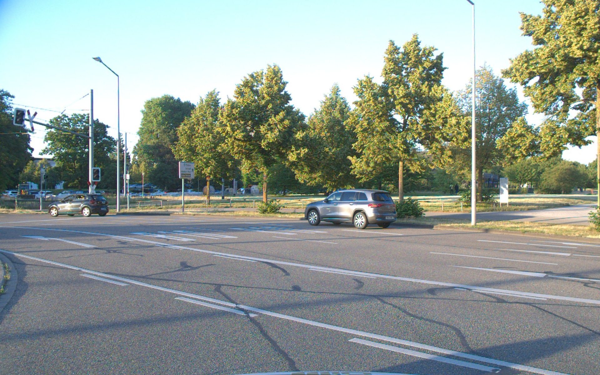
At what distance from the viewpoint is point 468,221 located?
2465 centimetres

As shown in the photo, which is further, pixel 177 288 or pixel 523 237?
pixel 523 237

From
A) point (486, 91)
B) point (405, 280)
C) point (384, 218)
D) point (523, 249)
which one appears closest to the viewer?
point (405, 280)

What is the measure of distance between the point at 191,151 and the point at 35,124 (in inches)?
578

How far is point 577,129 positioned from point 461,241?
8.26m

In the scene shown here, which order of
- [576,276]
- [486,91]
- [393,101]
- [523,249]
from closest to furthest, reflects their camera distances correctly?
[576,276] → [523,249] → [393,101] → [486,91]

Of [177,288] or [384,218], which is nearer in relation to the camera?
[177,288]

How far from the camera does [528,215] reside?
89.0 feet

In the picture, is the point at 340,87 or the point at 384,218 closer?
the point at 384,218

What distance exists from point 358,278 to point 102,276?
4541mm

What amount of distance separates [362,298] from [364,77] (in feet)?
63.2

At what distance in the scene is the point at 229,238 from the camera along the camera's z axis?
16.2 meters

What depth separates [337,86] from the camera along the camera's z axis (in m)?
40.6

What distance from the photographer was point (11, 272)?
869 cm

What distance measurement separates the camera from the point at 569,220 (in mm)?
24082

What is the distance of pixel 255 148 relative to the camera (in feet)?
111

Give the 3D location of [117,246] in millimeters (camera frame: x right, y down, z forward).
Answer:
(-5156, 1616, 13835)

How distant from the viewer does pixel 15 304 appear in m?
6.58

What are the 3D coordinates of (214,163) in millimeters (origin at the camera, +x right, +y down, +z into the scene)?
(-7891, -1717, 43945)

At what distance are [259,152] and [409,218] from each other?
38.5 ft

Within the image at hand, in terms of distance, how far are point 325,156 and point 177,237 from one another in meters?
18.1

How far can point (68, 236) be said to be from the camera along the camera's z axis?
16.7 m

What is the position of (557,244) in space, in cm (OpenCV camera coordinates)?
(790, 178, 1575)
